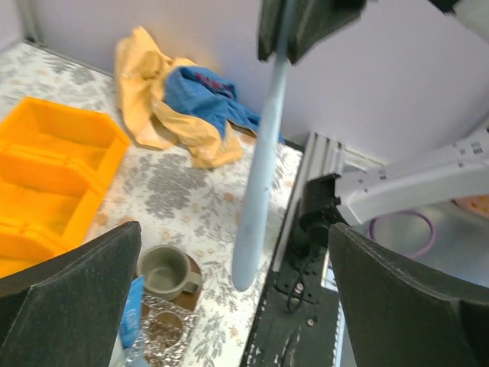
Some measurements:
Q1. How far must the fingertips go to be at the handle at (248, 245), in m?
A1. 0.023 m

